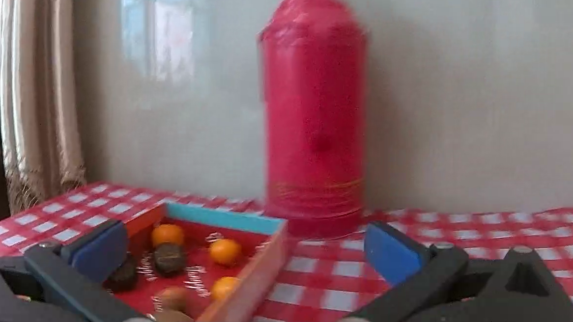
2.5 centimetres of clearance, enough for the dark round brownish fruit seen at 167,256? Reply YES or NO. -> NO
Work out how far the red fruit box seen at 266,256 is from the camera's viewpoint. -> Roughly 33.9 centimetres from the viewpoint.
